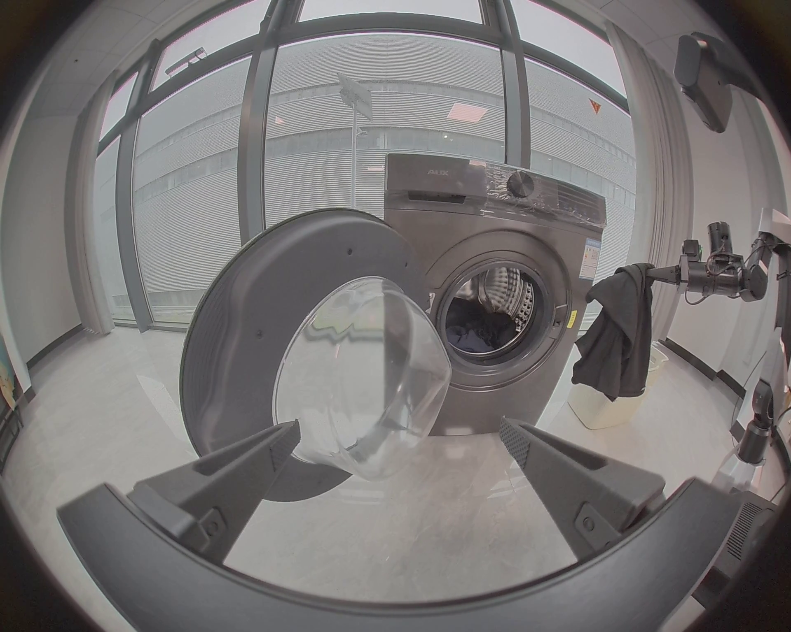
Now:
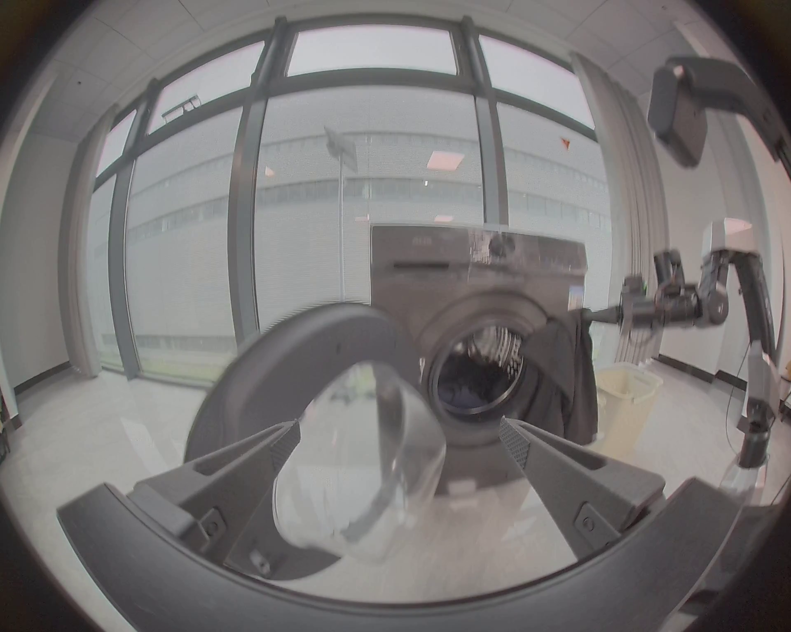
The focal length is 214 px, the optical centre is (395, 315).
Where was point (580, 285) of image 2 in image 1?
[597, 241]
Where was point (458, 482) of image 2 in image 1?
[456, 428]
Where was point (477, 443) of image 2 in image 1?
[482, 391]
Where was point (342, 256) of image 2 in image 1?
[354, 204]
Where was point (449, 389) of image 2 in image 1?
[455, 331]
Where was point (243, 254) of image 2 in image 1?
[254, 203]
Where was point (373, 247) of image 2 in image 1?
[388, 174]
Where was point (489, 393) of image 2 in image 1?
[496, 340]
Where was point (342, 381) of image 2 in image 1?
[352, 288]
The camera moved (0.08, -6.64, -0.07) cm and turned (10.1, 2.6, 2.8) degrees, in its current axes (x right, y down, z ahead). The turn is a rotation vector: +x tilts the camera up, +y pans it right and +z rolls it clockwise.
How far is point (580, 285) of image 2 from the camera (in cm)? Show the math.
Same point in image 1: (597, 241)
Lens distortion: too large to triangulate
Estimated depth ≈ 47.0 cm
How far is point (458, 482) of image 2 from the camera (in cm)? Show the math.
Same point in image 1: (456, 428)
Lens distortion: too large to triangulate
Estimated depth ≈ 57.1 cm
